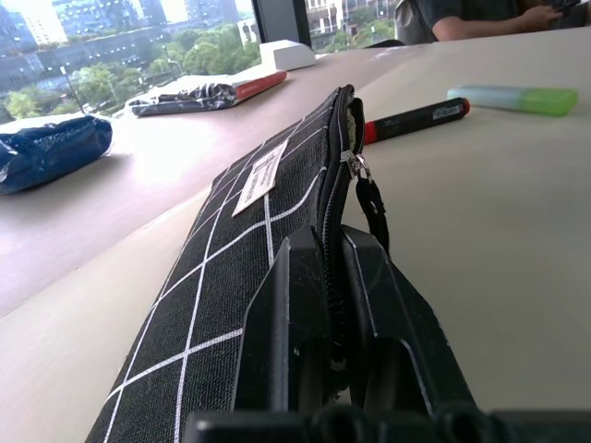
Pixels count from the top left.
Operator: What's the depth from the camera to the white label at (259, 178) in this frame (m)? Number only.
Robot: 0.164
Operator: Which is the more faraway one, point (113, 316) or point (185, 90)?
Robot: point (185, 90)
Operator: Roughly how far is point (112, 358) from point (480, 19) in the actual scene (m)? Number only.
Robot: 1.056
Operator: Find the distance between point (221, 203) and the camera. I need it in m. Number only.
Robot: 0.176
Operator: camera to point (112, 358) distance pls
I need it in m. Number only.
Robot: 0.154
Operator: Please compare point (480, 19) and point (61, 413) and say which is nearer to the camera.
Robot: point (61, 413)
